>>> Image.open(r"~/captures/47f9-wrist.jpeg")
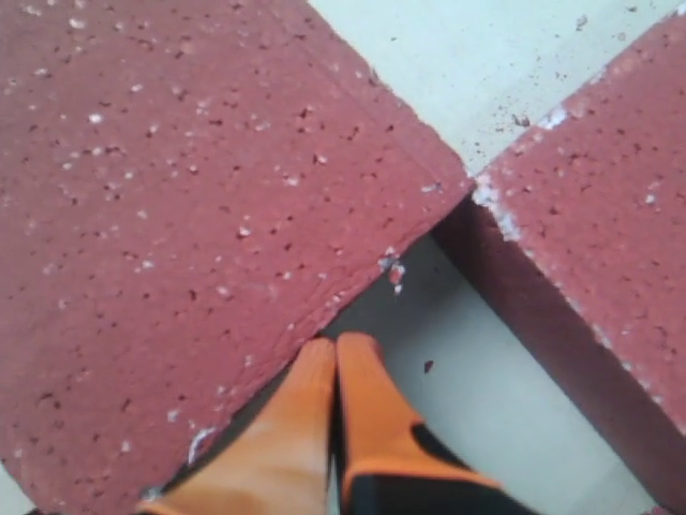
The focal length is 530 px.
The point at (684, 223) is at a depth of 0.12 m.
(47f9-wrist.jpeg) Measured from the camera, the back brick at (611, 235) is 0.12 m away.
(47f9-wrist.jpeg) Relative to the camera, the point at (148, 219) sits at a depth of 0.12 m.
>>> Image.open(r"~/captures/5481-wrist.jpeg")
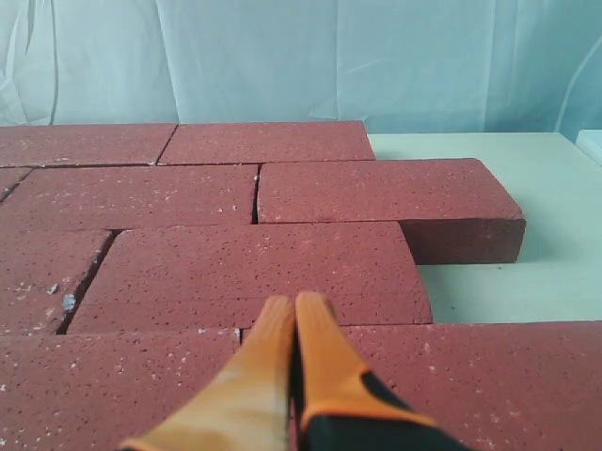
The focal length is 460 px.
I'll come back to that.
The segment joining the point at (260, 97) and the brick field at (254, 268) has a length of 0.40 m.
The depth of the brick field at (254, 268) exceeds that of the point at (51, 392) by 0.09 m.
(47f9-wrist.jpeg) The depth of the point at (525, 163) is 0.13 m.
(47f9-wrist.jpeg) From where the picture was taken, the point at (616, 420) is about 0.14 m away.
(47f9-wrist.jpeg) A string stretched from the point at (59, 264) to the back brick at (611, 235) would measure 0.12 m.
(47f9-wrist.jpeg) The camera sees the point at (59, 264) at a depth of 0.11 m.
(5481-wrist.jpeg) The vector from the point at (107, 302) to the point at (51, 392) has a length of 0.07 m.
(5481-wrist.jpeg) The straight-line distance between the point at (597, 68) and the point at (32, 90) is 0.82 m.
